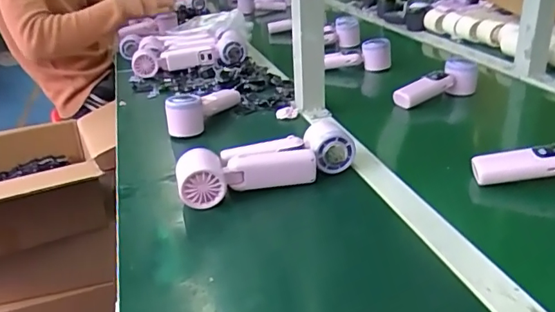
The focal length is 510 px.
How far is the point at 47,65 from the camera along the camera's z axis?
1.49 m

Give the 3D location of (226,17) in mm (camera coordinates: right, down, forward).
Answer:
(-127, -343, 1254)

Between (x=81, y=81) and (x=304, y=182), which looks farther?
(x=81, y=81)

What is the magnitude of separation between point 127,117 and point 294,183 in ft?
1.25

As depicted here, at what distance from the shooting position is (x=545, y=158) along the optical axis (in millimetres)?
581

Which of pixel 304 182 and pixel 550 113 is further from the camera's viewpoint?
pixel 550 113

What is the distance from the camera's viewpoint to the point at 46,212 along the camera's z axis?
1.09 m

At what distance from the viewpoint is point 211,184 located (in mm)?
581

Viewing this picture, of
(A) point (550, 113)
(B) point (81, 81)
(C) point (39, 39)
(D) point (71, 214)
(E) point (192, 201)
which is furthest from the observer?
(B) point (81, 81)

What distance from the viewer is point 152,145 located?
0.74m

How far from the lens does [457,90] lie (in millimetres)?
869

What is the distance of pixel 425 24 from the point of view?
4.139 feet

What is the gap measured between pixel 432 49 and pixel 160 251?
101.5 cm

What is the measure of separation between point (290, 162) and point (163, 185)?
17.5cm

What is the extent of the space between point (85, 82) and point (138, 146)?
871 millimetres

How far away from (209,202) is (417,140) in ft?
1.52

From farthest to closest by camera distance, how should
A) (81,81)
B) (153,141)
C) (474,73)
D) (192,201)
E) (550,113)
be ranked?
(81,81)
(550,113)
(474,73)
(153,141)
(192,201)

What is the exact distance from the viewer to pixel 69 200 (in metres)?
1.07

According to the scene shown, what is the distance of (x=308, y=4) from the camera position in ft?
2.48

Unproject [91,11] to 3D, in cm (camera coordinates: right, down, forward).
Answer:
(-45.9, -35.6, 124.9)

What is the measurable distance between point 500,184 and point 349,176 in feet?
0.59

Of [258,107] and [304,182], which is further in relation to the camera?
[258,107]

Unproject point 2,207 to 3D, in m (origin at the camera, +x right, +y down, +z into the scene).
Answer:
(-0.561, 0.106, 1.033)
